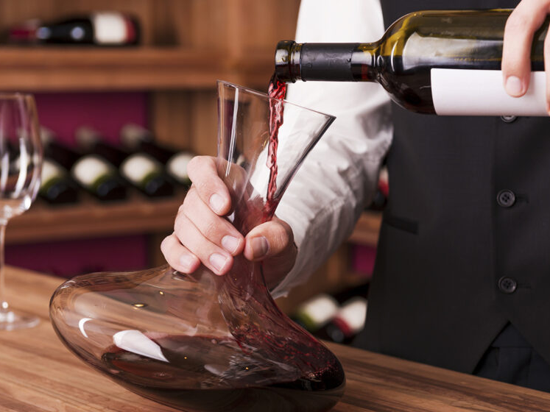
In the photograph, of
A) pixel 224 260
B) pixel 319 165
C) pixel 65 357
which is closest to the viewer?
pixel 224 260

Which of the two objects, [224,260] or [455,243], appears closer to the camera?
[224,260]

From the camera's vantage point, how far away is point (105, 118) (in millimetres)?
2427

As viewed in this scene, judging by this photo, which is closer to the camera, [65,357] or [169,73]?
[65,357]

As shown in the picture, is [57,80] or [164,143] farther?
[164,143]

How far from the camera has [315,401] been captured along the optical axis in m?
0.57

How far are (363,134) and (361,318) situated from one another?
105 cm

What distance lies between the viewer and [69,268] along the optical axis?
236cm

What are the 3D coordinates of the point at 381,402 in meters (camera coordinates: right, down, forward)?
(0.08, 0.15, 0.64)

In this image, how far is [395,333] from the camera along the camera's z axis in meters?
1.09

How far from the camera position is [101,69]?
2.08 m

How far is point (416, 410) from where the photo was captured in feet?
2.02

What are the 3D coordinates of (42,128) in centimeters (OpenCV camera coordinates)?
(-64, -21, 229)

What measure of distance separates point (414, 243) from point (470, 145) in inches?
6.1

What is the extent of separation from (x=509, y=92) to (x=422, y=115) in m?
0.48

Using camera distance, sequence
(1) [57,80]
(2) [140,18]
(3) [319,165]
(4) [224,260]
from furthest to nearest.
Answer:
(2) [140,18] > (1) [57,80] > (3) [319,165] > (4) [224,260]

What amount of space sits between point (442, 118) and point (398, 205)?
15 centimetres

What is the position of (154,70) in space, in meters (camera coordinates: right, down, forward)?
(-0.31, -0.35, 2.16)

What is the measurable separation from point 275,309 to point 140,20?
6.15 feet

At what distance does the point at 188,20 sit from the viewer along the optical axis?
7.86 ft

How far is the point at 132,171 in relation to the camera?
217 centimetres

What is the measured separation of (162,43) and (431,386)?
1.94 metres

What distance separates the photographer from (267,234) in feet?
2.03
